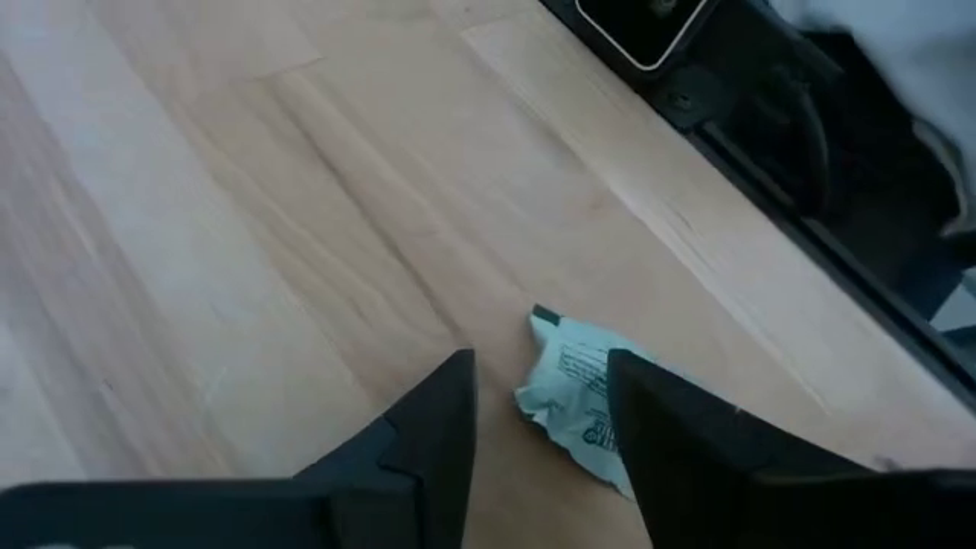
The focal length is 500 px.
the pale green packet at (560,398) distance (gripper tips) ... 1 cm.
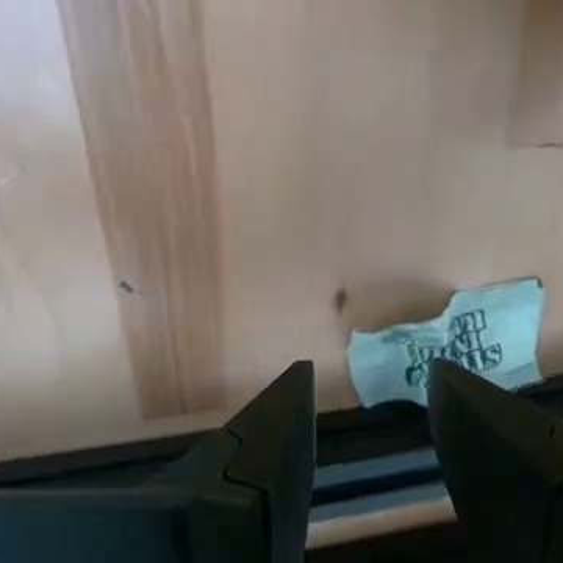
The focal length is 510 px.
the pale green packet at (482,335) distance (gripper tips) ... 6 cm.
